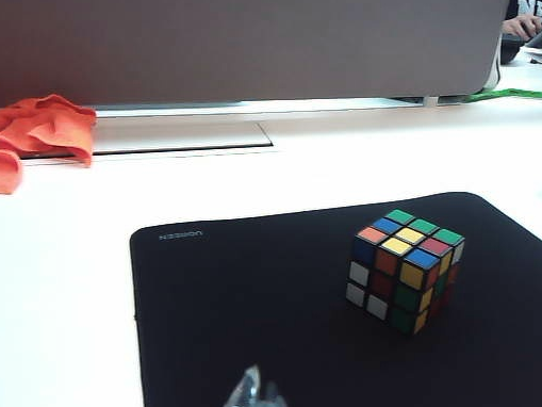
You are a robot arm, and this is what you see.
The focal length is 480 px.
Which has the larger depth value, the point at [394, 36] or the point at [379, 302]?

The point at [394, 36].

Would the point at [181, 178] be farther from the viewpoint than the cube? Return a boolean.

true

